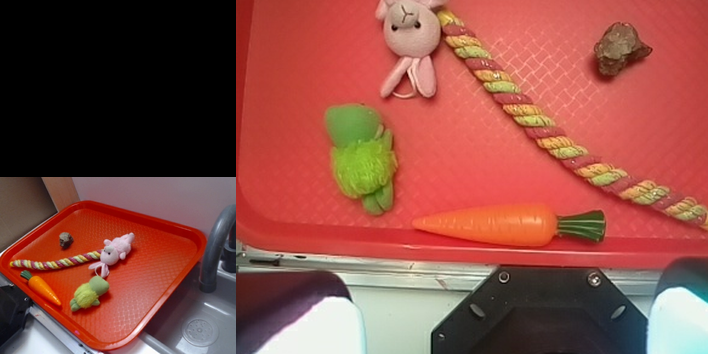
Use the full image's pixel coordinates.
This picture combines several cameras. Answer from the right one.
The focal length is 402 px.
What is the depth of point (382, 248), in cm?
26.8
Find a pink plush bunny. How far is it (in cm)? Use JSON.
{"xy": [411, 14], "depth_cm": 27.0}
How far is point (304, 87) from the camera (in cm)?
29.3
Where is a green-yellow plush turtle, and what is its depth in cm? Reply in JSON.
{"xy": [358, 159], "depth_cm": 26.6}
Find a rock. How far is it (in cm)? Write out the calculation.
Location: (621, 49)
Edge pixels: (596, 60), (638, 34)
Size in pixels = √((638 − 596)² + (60 − 34)²) = 49 px
Actual size ≈ 3.2 cm
Distance = focal length × actual size / size in pixels = 402 × 3.2 / 49 = 26.3 cm
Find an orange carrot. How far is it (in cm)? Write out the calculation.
Location: (508, 225)
Edge pixels: (413, 225), (605, 225)
Size in pixels = 605 − 413 = 192 px
Actual size ≈ 12.9 cm
Distance = focal length × actual size / size in pixels = 402 × 12.9 / 192 = 27.0 cm
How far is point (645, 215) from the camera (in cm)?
28.0
